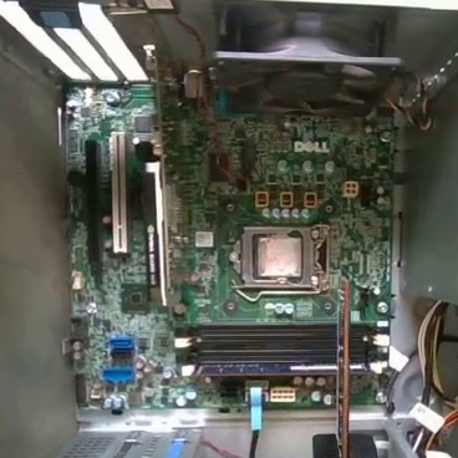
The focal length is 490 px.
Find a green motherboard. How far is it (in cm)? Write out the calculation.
Location: (271, 209)
Edge pixels: (71, 245), (391, 245)
Size in pixels = 391 - 71 = 320 px
Real size: about 24.3 cm
Distance from the camera = focal length * real size / size in pixels = 490 * 24.3 / 320 = 37.2 cm
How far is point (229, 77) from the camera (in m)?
0.256
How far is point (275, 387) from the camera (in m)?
0.379
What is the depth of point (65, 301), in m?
0.363
